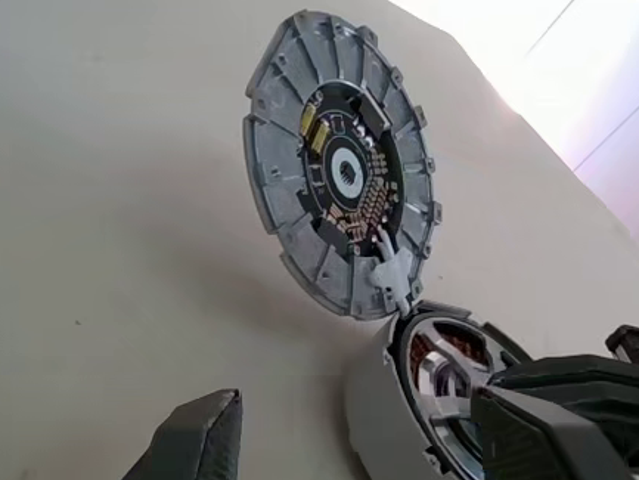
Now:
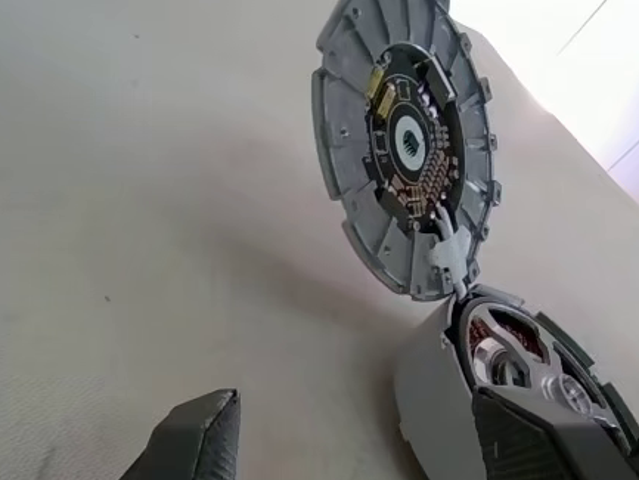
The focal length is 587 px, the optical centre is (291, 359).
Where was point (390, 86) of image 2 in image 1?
[323, 122]
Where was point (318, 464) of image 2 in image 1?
[275, 476]
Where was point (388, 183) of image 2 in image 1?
[327, 213]
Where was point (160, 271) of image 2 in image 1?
[121, 306]
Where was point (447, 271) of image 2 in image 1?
[389, 290]
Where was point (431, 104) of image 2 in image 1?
[367, 134]
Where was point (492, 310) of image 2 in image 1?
[437, 324]
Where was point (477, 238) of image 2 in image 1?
[419, 257]
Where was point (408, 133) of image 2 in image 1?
[344, 164]
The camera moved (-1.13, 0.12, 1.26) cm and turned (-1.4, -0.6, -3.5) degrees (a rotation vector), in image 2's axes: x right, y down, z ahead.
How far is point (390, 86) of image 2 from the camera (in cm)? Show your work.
In image 1: (323, 122)
Lens distortion: small
Without the rotation = (323, 122) rotated by (1.4, 0.6, 3.5) degrees = (345, 108)
Disparity in x = 345 - 390 = -45 px
Pixels from centre = 345 - 291 = 54 px
Depth = (focal length × move right - pixels from centre × move ahead) / disparity = (587 × (-1.13) - 54 × 1.26) / (-45) = (-663.31 - 68.04) / (-45) = -731.35 / (-45) = 16.3 cm
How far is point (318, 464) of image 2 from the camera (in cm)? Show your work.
In image 1: (275, 476)
Lens distortion: small
Without the rotation = (275, 476) rotated by (1.4, 0.6, 3.5) degrees = (275, 460)
Disparity in x = 275 - 318 = -43 px
Pixels from centre = 275 - 291 = -16 px
Depth = (focal length × move right - pixels from centre × move ahead) / disparity = (587 × (-1.13) - (-16) × 1.26) / (-43) = (-663.31 - (-20.16)) / (-43) = -643.15 / (-43) = 15.0 cm
